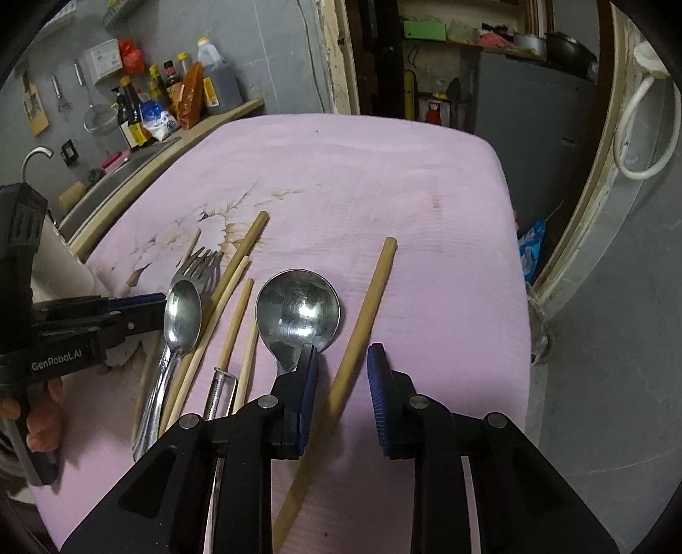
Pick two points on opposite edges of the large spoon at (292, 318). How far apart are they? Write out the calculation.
True size ≈ 4.4 cm
Opposite edges: (259, 333), (338, 299)
Size in the image = √((338 − 259)² + (333 − 299)²) = 86 px
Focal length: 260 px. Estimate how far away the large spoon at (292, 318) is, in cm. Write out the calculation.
Distance = focal length × true size / size in the image = 260 × 4.4 / 86 = 13.3 cm
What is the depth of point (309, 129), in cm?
30.5
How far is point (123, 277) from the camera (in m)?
0.198
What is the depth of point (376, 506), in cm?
8.0
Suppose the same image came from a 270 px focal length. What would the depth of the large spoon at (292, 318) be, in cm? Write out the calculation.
Distance = focal length × true size / size in the image = 270 × 4.4 / 86 = 13.8 cm
